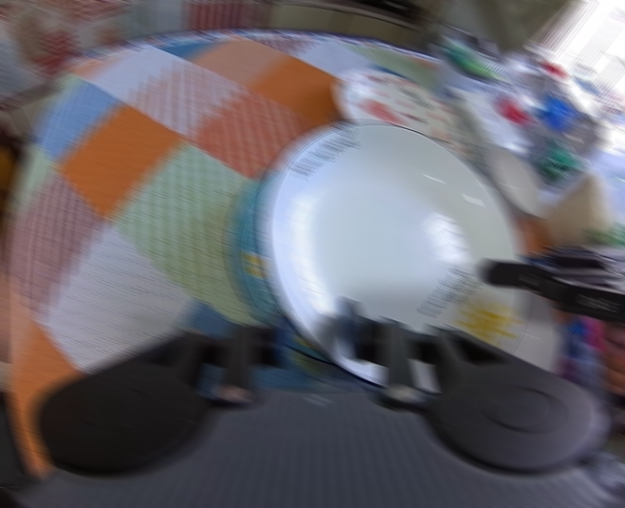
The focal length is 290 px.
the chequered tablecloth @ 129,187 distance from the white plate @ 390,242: 24.9 cm.
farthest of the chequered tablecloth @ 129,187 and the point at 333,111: The point at 333,111.
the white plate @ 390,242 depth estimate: 19.2 cm.
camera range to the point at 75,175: 23.2 cm.
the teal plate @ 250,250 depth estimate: 21.4 cm.
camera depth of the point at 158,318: 20.7 cm.
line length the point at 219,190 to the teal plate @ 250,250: 9.2 cm.
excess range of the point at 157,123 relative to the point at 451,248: 8.7 cm.
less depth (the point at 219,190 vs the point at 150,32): The point at 219,190.
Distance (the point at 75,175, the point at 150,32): 103.0 cm.
